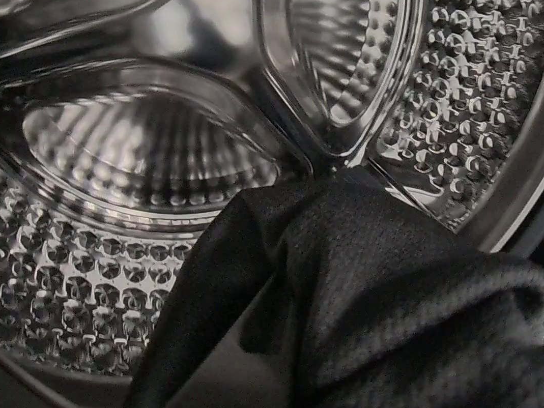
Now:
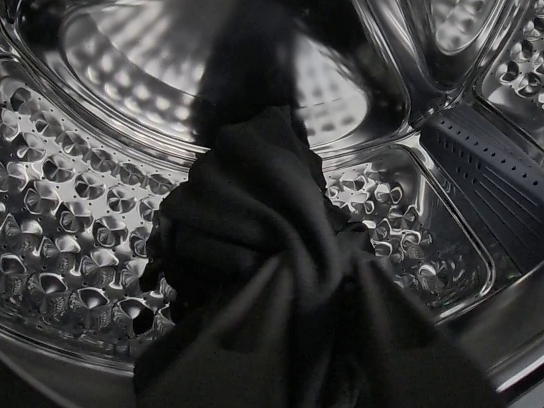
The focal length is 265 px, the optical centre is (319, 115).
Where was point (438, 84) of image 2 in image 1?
[336, 150]
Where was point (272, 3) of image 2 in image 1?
[192, 109]
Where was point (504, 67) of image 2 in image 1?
[389, 133]
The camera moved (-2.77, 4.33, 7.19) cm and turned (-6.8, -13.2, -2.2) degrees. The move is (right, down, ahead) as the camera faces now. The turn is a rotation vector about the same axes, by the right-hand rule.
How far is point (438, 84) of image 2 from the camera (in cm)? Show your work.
Match in image 1: (336, 150)
Lens distortion: too large to triangulate
Depth ≈ 26.8 cm
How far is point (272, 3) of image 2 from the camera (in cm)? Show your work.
Match in image 1: (192, 109)
Lens distortion: too large to triangulate
Depth ≈ 18.3 cm
